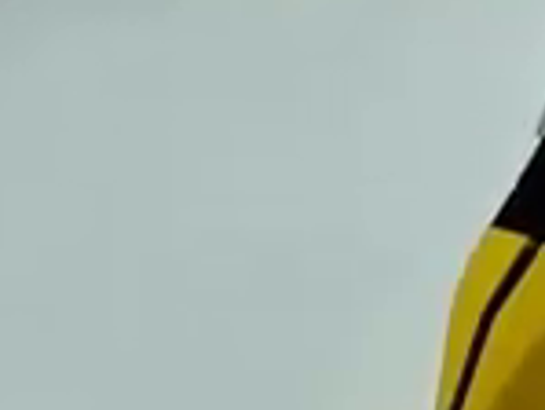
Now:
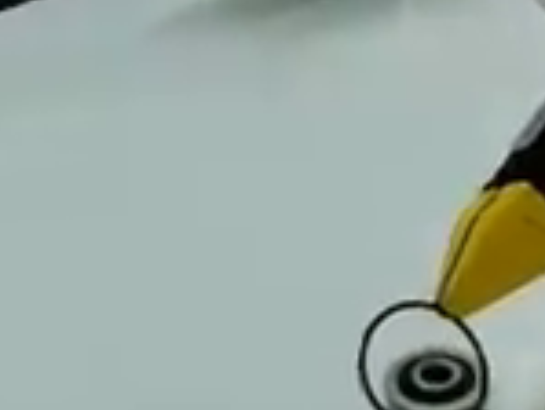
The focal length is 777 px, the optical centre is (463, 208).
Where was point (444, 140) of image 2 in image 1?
[374, 69]
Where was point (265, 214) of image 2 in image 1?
[104, 209]
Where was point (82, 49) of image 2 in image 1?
out of view
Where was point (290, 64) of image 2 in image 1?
out of view
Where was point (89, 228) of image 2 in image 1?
out of view
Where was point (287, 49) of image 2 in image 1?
out of view
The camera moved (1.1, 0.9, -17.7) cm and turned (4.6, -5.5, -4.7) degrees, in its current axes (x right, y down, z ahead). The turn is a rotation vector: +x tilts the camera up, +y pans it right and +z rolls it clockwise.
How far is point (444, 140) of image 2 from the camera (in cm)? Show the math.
In image 1: (374, 69)
Lens distortion: small
Corrected for the turn = (374, 69) rotated by (-4.6, 5.5, 4.7) degrees = (458, 130)
Parallax in x = 458 - 444 = 14 px
Pixels from centre = 458 - 463 = -5 px
Depth = (focal length * move right - pixels from centre * move ahead) / parallax = (777 * 1.1 - (-5) * (-17.7)) / 14 = (854.7 - 88.5) / 14 = 766.2 / 14 = 54.7 cm
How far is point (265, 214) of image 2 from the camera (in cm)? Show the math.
In image 1: (104, 209)
Lens distortion: too large to triangulate
Depth by eye ≈ 45.9 cm
